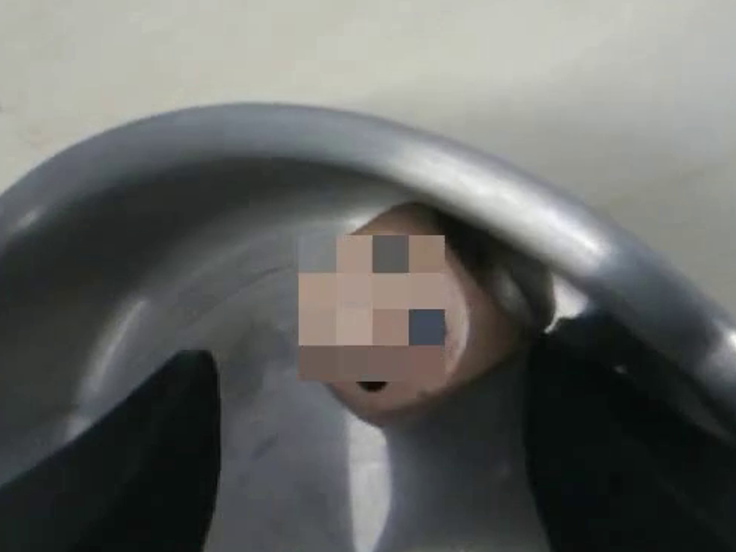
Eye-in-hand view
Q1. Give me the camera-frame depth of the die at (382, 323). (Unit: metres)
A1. About 0.112m from the camera.

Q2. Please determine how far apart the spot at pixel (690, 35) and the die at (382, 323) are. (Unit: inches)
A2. The distance is about 2.7in.

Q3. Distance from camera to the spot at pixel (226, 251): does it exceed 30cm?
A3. No

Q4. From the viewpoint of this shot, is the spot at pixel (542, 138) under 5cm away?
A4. No

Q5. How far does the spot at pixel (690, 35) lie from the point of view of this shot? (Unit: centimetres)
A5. Roughly 12.1cm from the viewpoint.

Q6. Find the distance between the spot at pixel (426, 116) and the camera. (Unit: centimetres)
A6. I'd estimate 14.0cm.

